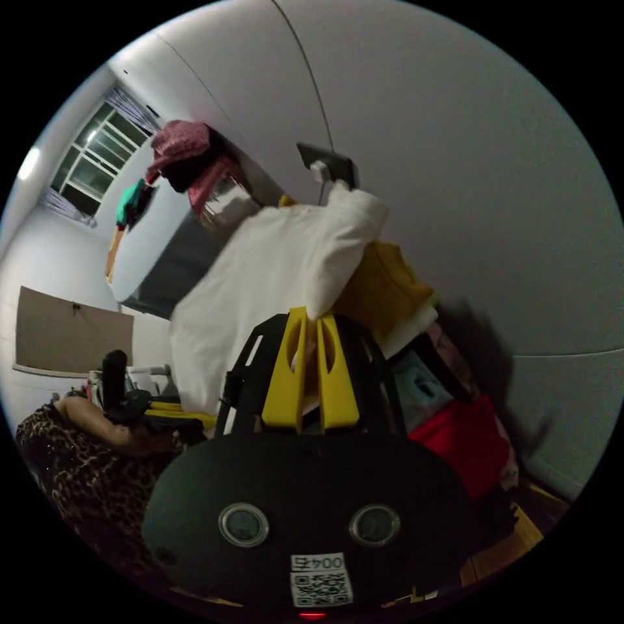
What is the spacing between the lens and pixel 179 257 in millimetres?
945

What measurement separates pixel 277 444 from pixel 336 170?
0.58 m

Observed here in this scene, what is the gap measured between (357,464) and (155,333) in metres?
2.97

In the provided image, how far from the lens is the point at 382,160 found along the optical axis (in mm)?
281

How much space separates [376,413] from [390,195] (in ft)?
1.57

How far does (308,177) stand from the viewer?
58.0cm

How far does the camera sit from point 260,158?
0.71 meters

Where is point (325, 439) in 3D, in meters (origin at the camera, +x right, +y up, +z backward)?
(0.004, -0.038, -0.049)

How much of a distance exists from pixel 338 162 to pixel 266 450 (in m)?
0.56

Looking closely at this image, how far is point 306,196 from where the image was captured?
2.480ft

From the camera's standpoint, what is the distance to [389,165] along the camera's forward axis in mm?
279

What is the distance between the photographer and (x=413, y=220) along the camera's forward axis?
14.59 inches

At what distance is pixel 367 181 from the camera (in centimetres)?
37.3

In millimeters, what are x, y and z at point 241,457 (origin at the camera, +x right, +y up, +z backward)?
(-22, -42, -43)

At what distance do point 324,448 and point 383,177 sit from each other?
0.48 meters

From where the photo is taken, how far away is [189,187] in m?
0.86

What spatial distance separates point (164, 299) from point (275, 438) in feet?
5.13

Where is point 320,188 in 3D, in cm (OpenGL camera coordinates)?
(2.6, 49.5, -59.4)
